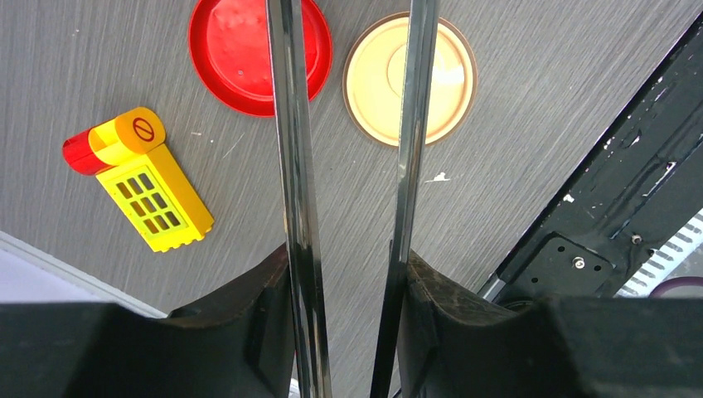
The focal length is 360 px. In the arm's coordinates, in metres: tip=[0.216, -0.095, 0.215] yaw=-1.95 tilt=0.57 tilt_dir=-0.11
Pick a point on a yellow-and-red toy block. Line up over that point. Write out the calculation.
Yellow-and-red toy block: pixel (118, 152)
Going straight down, the gripper lands at: (384, 152)
Offset right in the picture ≈ -0.232 m
Offset up in the picture ≈ 0.003 m
Picture right, in the arm's axes = (cos(yaw), sin(yaw)) = (cos(-1.95), sin(-1.95)) = (-0.370, -0.929)
Picture up, in the arm's axes = (-sin(yaw), cos(yaw)) = (0.929, -0.370)
Move = offset right · picture right + offset up · picture up = -0.232 · (-0.370, -0.929) + 0.003 · (0.929, -0.370) = (0.089, 0.214) m
Target = tip + move = (0.216, -0.095) + (0.089, 0.214) = (0.305, 0.119) m
Distance to move = √(0.089² + 0.214²) = 0.232 m
Already lined up (within 0.02 m)? 0.232 ≥ 0.02, so no
